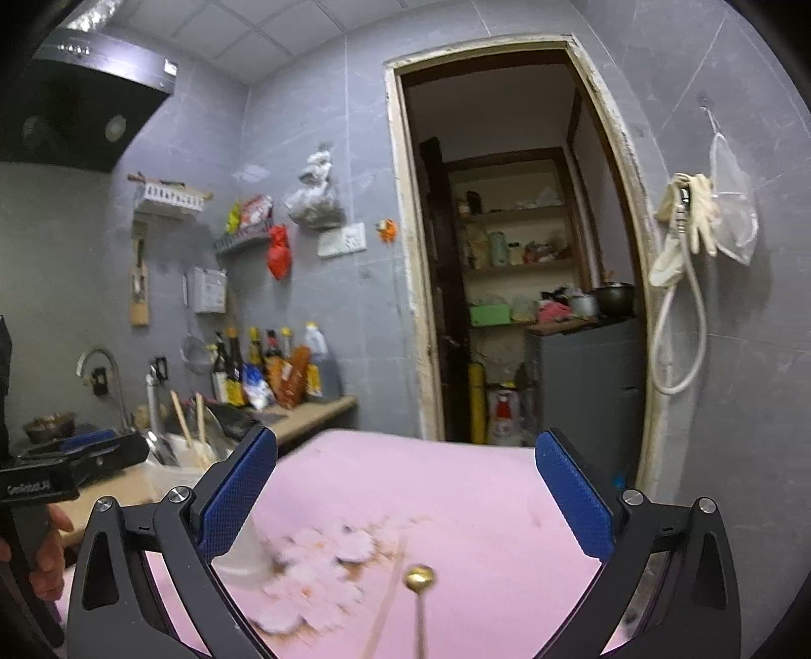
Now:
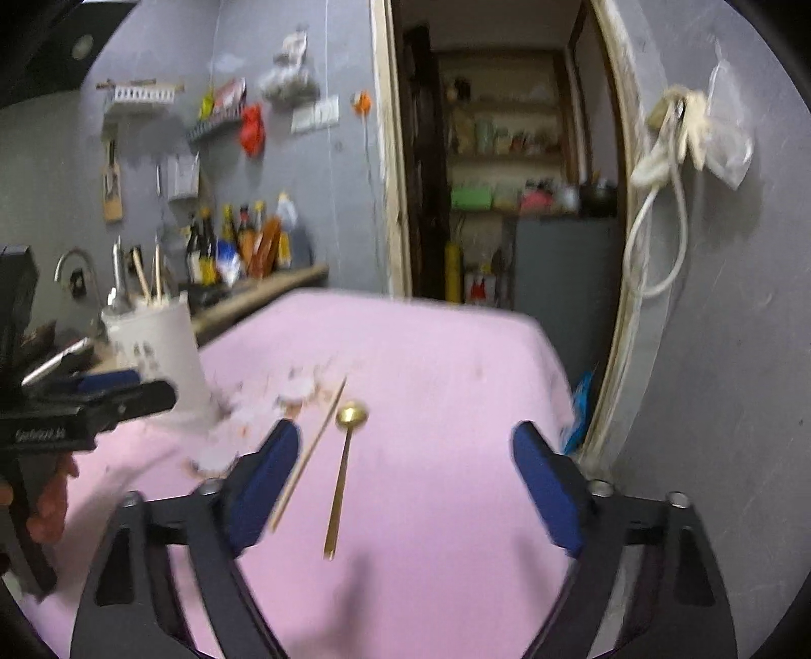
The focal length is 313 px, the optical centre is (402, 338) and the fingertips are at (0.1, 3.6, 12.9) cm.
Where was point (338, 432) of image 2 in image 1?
[408, 596]
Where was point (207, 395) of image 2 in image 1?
[262, 553]
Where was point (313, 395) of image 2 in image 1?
[374, 555]
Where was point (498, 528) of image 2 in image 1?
out of view
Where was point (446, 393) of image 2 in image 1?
[510, 547]
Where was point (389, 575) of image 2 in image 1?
out of view
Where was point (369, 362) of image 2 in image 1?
[427, 519]
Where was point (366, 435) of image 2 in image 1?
[438, 598]
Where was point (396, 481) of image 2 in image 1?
[476, 640]
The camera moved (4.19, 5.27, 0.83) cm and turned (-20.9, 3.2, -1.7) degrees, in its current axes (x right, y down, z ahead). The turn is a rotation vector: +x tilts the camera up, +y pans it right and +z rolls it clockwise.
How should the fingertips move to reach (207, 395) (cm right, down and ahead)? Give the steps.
In image 1: (262, 553)
Lens distortion: significant, but it mostly cancels in the depth
With the camera's turn undone = (262, 553) rotated by (20.9, -3.2, 1.7) degrees = (260, 413)
Shift in x = 260 - 207 = 53 px
Pixels from centre = 260 - 402 = -142 px
Depth = (focal length * move right - pixels from centre * move ahead) / shift = (313 * 4.19 - (-142) * 0.83) / 53 = (1311.47 - (-117.86)) / 53 = 1429.33 / 53 = 27.0 cm
Right of the camera ≈ -19.9 cm
Down from the camera ≈ 5.8 cm
From the fingertips = (right, down, depth) - fingertips = (-19.9, 5.8, 27.0) - (0.1, 3.6, 12.9) = (-20.0, 2.2, 14.1) cm
Between the fingers? no
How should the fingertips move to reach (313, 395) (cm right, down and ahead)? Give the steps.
In image 1: (374, 555)
Lens distortion: significant, but it mostly cancels in the depth
With the camera's turn undone = (374, 555) rotated by (20.9, -3.2, 1.7) degrees = (358, 415)
Shift in x = 358 - 313 = 45 px
Pixels from centre = 358 - 402 = -44 px
Depth = (focal length * move right - pixels from centre * move ahead) / shift = (313 * 4.19 - (-44) * 0.83) / 45 = (1311.47 - (-36.52)) / 45 = 1347.99 / 45 = 30.0 cm
Right of the camera ≈ -8.9 cm
Down from the camera ≈ 5.7 cm
From the fingertips = (right, down, depth) - fingertips = (-8.9, 5.7, 30.0) - (0.1, 3.6, 12.9) = (-9.0, 2.1, 17.1) cm
Between the fingers? no
